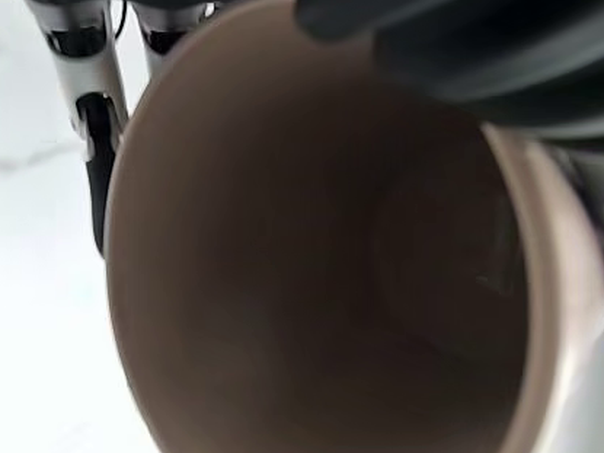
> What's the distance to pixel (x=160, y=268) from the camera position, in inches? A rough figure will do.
about 4 inches
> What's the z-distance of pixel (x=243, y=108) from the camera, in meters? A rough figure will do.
about 0.11 meters
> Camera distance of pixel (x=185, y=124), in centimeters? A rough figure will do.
about 10 centimeters
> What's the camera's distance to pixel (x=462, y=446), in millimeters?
about 106 millimeters
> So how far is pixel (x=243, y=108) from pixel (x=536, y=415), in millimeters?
about 83 millimeters
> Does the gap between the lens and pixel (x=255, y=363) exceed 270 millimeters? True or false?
false
